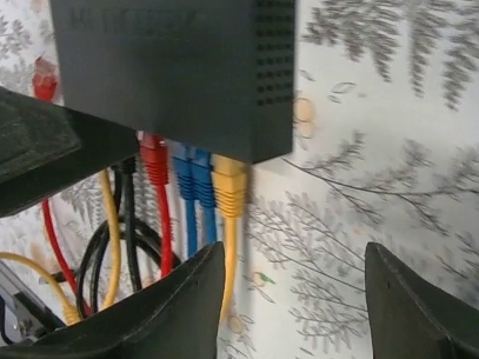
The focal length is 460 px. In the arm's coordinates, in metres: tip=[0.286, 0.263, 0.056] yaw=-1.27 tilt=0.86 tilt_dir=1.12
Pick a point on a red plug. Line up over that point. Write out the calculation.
Red plug: at (45, 71)
Spot straight below the gripper: (368, 215)
Error right in the picture: about -0.242 m
Error up in the picture: about 0.047 m
Picture right, in the arm's axes = (cos(yaw), sin(yaw)) = (cos(-1.27), sin(-1.27)) = (0.296, -0.955)
Picture up, in the arm's axes = (-sin(yaw), cos(yaw)) = (0.955, 0.296)
Move = error right * picture right + error up * picture up = -0.242 * (0.296, -0.955) + 0.047 * (0.955, 0.296) = (-0.027, 0.245) m
New position = tip + move = (0.286, 0.263) + (-0.027, 0.245) = (0.259, 0.508) m
Distance to move = sqrt((-0.027)^2 + 0.245^2) = 0.246 m
Lined up before moving (within 0.02 m)? 0.246 >= 0.02, so no
